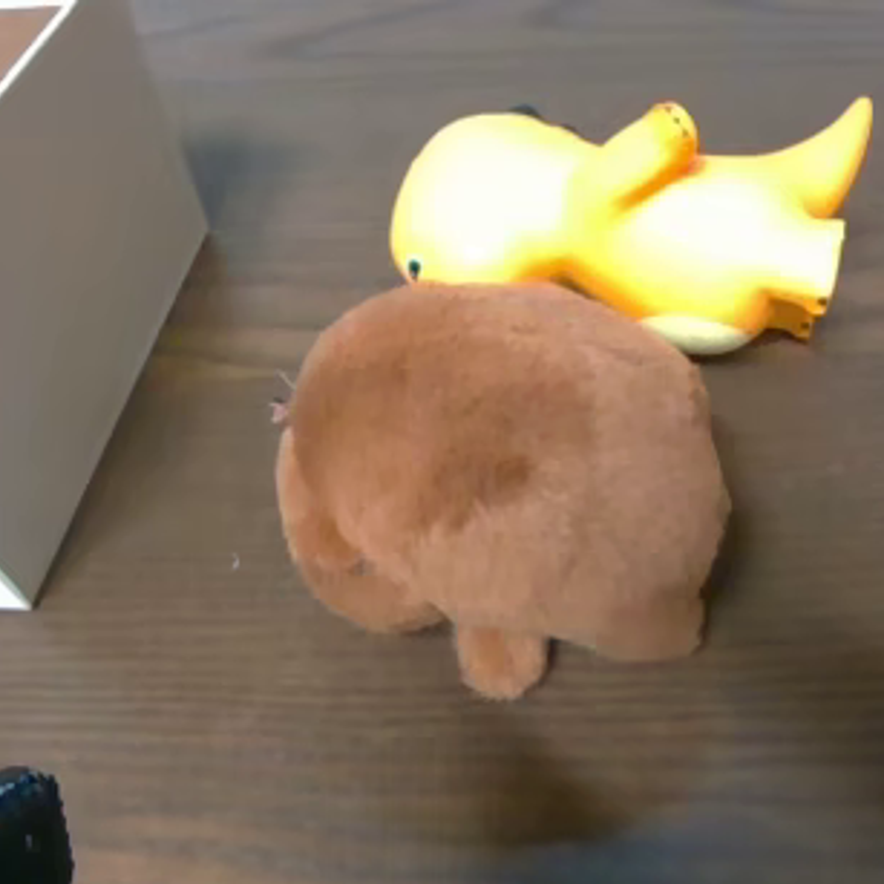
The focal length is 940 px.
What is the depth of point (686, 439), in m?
0.197
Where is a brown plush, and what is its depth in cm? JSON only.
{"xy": [505, 493], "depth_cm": 18.9}
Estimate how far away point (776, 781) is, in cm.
21.6
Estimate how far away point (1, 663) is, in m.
0.254
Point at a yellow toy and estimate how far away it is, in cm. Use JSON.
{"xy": [634, 214], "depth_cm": 26.8}
